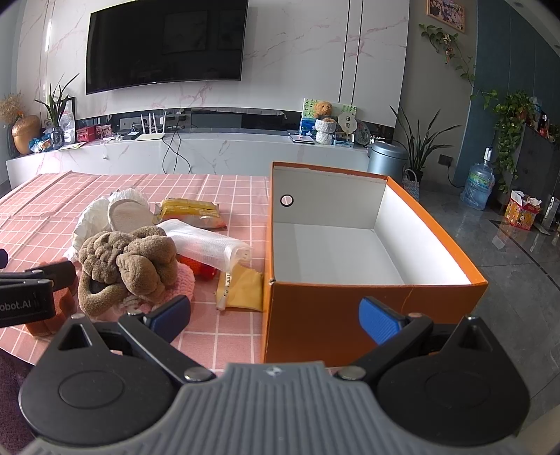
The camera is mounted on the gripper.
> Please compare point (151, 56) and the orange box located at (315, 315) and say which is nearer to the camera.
the orange box located at (315, 315)
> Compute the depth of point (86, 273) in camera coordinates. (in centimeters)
approx. 24.2 cm
